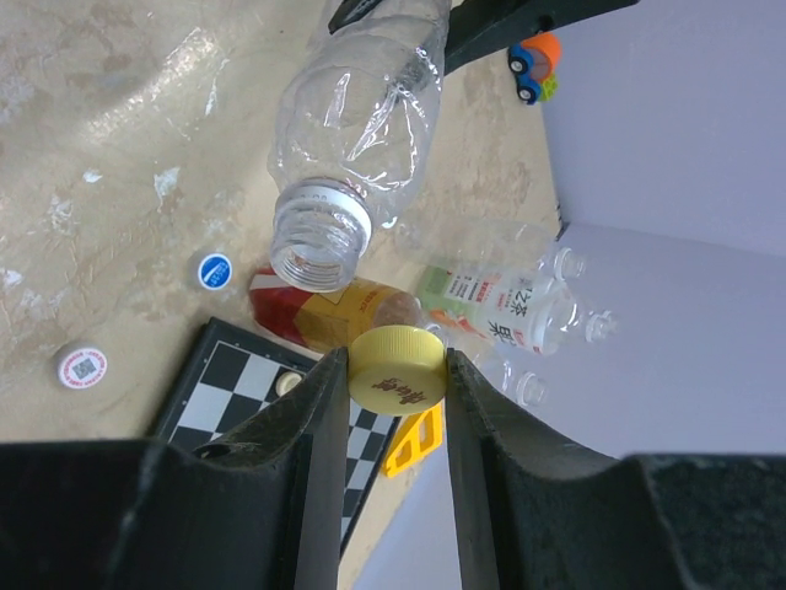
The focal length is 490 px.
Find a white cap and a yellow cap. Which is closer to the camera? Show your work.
White cap: pixel (82, 363), depth ≈ 31.6 cm
Yellow cap: pixel (397, 361), depth ≈ 13.0 cm
Compare the depths: 13.0 < 31.6
Closer: yellow cap
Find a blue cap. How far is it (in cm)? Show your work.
Position in the image: (214, 277)
Opposite edges: (214, 253), (214, 289)
Size in the image = 289 - 253 = 36 px
Physical size ≈ 2.8 cm
Depth = focal length × physical size / size in the image = 490 × 2.8 / 36 = 38.1 cm
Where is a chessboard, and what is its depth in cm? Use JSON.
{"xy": [233, 369], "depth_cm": 40.1}
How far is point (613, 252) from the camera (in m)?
0.917
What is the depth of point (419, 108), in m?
0.171
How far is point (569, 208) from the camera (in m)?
0.987
